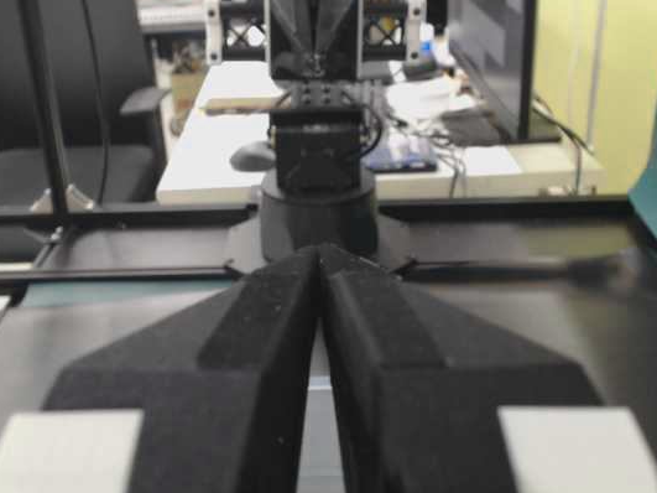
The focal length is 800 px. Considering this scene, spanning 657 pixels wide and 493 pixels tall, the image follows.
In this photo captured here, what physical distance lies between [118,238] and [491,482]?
0.793m

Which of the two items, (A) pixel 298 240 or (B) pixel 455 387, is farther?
(A) pixel 298 240

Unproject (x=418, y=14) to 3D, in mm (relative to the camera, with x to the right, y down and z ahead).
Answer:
(65, -167, 581)

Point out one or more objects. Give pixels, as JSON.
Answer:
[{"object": "chair", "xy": [58, 67]}]

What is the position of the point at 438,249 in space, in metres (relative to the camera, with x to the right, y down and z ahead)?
(0.109, 0.003, 0.797)

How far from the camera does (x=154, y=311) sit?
67.2cm

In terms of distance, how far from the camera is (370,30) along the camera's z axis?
58.8 centimetres

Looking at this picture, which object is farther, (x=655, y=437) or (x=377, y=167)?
(x=377, y=167)

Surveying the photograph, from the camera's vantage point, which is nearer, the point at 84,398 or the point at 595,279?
the point at 84,398

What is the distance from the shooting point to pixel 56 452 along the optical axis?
7.1cm

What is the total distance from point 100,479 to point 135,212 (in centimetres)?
81.1

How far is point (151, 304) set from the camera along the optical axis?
70.1 centimetres

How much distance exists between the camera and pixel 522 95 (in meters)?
1.116

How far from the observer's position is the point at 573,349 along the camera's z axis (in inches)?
25.58

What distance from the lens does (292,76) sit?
1.856 ft

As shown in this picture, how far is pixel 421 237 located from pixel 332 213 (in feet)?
0.571

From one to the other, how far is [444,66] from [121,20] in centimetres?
70.2

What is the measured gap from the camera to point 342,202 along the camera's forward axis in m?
0.674
